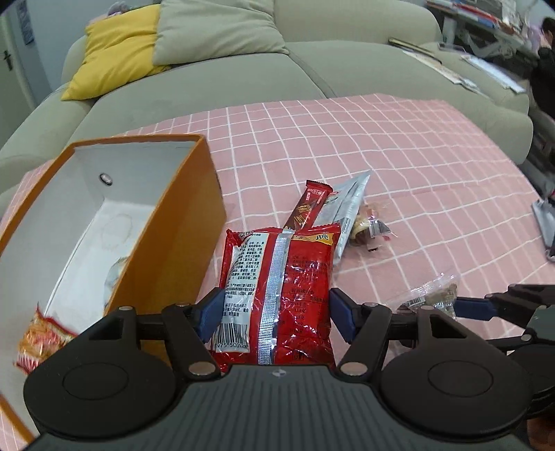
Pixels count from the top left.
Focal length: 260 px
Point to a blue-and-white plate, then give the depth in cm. I can't see the blue-and-white plate here.
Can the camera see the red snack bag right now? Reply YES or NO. YES.
